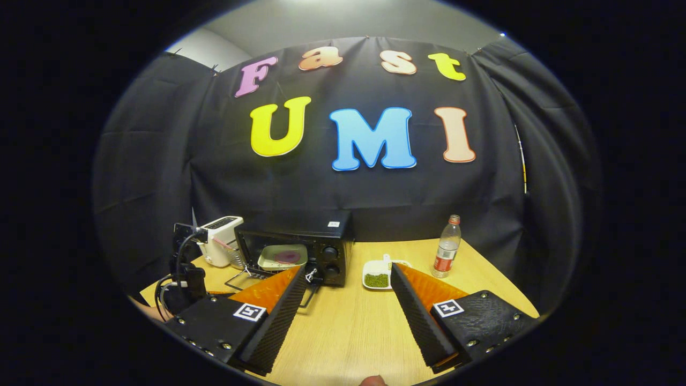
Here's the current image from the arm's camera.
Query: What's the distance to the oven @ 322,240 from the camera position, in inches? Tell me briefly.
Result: From the lens, the oven @ 322,240 is about 15.5 inches away.
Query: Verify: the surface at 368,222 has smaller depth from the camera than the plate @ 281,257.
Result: no
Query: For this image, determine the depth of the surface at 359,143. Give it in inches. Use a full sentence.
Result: The surface at 359,143 lies at roughly 26.1 inches from the camera.
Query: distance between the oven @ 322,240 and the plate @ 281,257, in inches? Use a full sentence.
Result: A string stretched from the oven @ 322,240 to the plate @ 281,257 would measure 6.8 inches.
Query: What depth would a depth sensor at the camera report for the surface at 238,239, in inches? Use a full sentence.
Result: From the viewpoint of this photo, the surface at 238,239 is 16.7 inches away.
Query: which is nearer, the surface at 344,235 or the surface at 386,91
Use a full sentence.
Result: Of the surface at 386,91 and the surface at 344,235, the one nearer the lens is the surface at 344,235.
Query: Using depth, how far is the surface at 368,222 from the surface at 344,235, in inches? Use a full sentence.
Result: From the surface at 368,222 to the surface at 344,235 it is 12.5 inches.
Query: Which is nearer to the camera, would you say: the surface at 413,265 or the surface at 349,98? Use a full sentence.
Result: The surface at 413,265 and the surface at 349,98 differ in depth, and the closer of them is the surface at 413,265.
